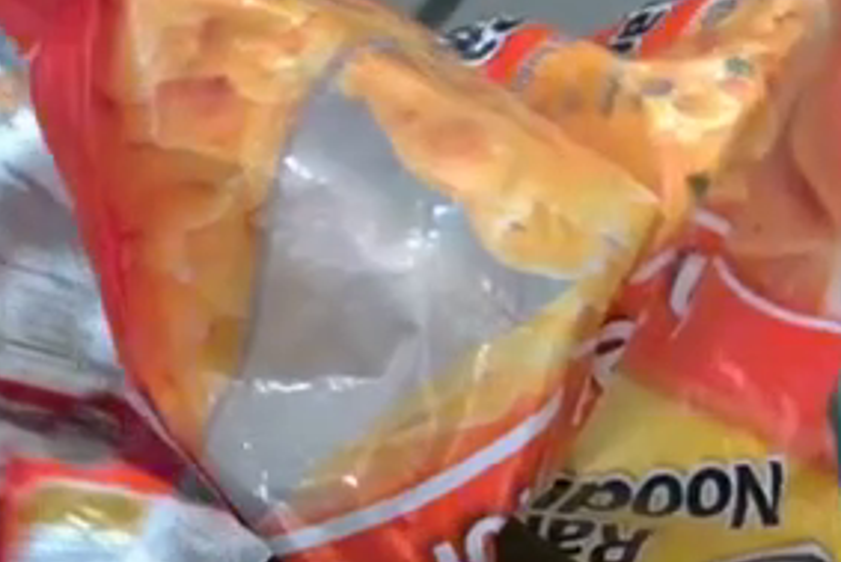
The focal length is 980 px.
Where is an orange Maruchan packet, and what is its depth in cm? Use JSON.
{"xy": [361, 236], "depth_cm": 7.9}
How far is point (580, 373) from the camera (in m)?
0.085
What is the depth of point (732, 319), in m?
0.102
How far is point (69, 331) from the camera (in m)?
0.271
